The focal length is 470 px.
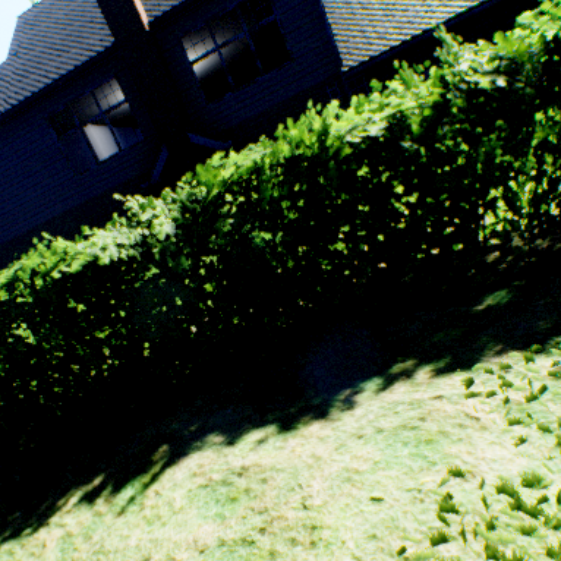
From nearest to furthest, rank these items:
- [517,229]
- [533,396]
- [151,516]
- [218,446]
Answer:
[533,396]
[151,516]
[218,446]
[517,229]

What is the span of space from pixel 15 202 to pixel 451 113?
50.3ft

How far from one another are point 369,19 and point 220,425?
13.8m

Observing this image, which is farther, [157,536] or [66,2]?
[66,2]

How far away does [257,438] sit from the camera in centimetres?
400

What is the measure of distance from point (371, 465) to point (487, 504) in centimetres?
81

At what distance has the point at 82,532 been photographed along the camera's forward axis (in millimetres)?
4006

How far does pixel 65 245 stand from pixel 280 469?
4.03 meters

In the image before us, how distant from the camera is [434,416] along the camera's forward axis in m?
3.41

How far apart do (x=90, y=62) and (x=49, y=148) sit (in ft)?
10.2

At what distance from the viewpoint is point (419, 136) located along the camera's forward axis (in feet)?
16.7

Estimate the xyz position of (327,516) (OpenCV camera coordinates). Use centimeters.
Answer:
(28, 148, 282)

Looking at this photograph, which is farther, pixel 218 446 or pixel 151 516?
pixel 218 446

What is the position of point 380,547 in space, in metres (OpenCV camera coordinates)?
(0.54, 1.47, 2.48)

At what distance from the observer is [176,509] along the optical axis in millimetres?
3530

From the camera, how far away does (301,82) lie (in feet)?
46.8

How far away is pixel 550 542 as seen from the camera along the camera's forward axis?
2173mm

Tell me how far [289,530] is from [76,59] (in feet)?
51.9

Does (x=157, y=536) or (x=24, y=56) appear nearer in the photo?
(x=157, y=536)

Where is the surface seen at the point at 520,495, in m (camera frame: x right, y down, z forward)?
(1.26, 1.16, 2.51)

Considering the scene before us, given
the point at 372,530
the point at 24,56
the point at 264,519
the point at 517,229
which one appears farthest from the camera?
the point at 24,56

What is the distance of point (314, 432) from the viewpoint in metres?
3.77

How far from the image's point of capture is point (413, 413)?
3531mm
